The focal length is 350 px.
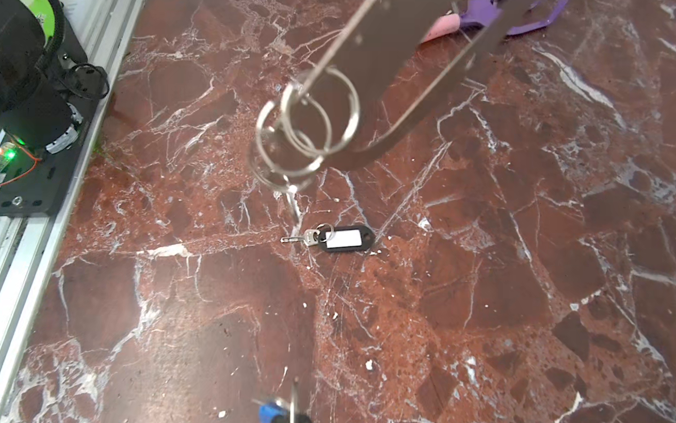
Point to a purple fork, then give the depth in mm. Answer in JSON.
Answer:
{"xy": [480, 7], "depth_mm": 453}

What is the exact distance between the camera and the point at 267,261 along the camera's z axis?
0.299 m

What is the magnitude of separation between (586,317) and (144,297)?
0.350 metres

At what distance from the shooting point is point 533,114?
15.10 inches

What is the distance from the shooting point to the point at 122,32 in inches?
18.03

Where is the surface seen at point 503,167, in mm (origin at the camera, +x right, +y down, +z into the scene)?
(148, -37, 351)

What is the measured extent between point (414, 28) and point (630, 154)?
13.78 inches

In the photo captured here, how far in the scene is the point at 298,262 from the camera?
0.984ft

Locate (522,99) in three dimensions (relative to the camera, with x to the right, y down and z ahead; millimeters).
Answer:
(182, -105, 393)

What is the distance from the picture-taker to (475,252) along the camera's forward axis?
0.308 meters

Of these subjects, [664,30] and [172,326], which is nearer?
[172,326]

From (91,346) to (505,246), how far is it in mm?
353

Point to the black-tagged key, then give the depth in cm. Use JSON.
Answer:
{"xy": [342, 239], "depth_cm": 30.7}

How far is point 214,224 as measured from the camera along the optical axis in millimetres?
316

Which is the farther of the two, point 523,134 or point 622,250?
point 523,134

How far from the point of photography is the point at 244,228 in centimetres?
31.5

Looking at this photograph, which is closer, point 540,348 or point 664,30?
point 540,348

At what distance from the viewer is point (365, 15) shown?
0.095 metres

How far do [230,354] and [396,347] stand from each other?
0.128m
